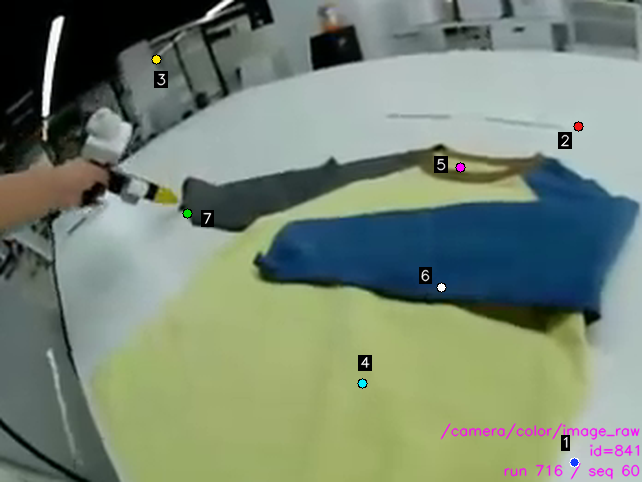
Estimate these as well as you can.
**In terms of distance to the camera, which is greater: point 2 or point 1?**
Point 2

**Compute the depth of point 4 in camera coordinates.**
Approximately 204 millimetres

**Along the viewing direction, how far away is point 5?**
Approximately 372 millimetres

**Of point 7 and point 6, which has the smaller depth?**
Point 6

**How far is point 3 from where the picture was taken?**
Approximately 4704 millimetres

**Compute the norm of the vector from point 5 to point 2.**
Approximately 185 millimetres

